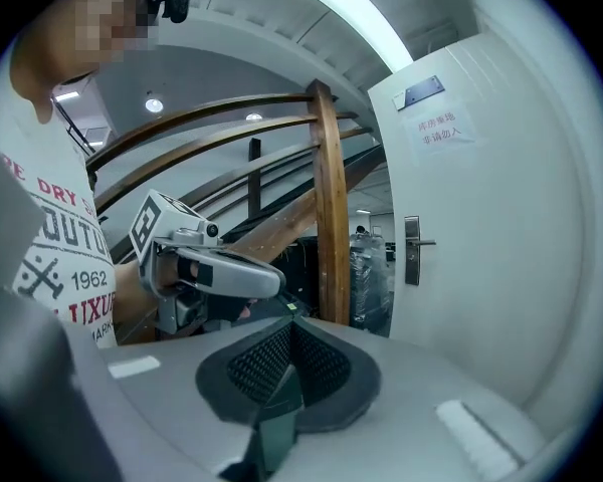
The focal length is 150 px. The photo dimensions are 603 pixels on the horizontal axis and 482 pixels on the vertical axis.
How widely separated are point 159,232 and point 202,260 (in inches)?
2.24

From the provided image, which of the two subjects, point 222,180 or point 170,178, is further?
point 170,178

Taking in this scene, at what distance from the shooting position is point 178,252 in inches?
4.66

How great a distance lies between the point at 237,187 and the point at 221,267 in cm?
223.6

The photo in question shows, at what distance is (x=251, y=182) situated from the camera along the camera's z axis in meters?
2.085

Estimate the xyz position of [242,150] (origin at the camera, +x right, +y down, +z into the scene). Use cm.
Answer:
(-84.7, -132.5, 194.1)

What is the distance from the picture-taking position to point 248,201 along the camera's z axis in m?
2.127

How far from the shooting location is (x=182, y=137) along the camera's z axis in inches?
60.55

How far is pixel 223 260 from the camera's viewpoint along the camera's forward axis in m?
0.123

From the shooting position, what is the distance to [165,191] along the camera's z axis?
1.598m

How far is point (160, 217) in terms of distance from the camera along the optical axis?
0.377ft

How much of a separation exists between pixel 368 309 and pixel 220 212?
7.316ft

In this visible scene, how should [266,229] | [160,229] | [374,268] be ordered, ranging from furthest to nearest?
[374,268], [266,229], [160,229]

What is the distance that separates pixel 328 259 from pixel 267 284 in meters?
0.868

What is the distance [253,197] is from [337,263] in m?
1.701

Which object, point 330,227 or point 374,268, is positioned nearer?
point 330,227

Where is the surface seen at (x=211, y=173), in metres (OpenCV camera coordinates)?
(-1.248, -0.953, 1.839)

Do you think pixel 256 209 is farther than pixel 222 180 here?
Yes

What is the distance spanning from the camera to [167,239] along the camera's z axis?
0.119 meters

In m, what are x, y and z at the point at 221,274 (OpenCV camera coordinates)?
(-0.068, 0.028, 0.118)

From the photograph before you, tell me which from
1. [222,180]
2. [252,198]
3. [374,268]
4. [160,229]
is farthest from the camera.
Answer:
[252,198]

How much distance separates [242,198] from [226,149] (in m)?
0.761

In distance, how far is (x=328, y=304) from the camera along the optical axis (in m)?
0.981
